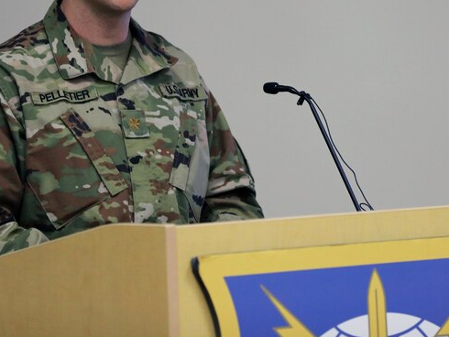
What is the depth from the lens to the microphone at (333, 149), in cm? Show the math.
Opposite edges: (274, 81), (373, 209)
Real span across the line of sight ≈ 30.0 cm
Span in the image = √((373 - 274)² + (209 - 81)²) = 162 px
Focal length ≈ 3380 px
Depth = focal length × real span / span in the image = 3380 × 30.0 / 162 = 625.9 cm
